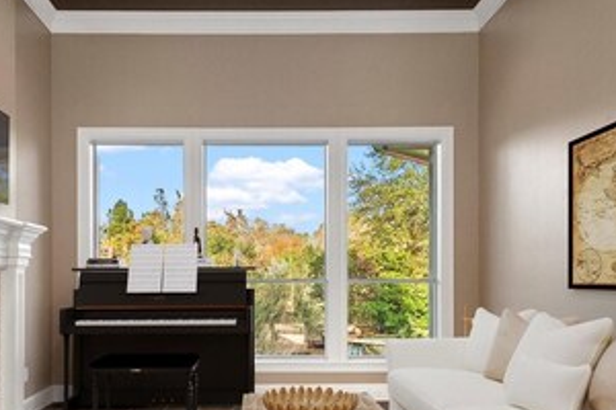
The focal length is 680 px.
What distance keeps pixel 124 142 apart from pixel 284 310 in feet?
6.48

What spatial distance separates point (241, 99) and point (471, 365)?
2880 mm

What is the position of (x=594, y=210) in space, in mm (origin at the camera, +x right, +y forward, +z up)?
(1552, 3845, -43)

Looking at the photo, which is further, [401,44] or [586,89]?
[401,44]

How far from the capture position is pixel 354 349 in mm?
5812

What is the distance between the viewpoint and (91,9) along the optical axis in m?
5.63

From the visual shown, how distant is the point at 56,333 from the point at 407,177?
327cm

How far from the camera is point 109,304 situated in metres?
5.03

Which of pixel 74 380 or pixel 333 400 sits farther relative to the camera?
pixel 74 380

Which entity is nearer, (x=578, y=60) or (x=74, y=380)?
(x=578, y=60)

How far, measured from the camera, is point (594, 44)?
156 inches

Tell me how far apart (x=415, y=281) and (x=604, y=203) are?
2.40 m

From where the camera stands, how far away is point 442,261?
5.88 metres

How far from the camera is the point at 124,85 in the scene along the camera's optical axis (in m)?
5.73

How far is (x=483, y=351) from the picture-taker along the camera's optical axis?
4.28 metres

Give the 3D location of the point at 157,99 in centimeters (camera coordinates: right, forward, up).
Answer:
(-126, 574, 86)

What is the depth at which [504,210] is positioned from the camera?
17.4ft

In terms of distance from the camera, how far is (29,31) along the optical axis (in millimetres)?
5200

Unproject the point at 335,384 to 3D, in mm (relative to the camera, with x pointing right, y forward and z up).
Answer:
(231, 5688, -1532)

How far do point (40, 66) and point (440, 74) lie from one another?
3255 mm

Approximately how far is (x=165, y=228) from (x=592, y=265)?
3.36 metres

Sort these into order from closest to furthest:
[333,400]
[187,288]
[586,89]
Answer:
[333,400] < [586,89] < [187,288]

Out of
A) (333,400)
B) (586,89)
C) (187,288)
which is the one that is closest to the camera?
(333,400)
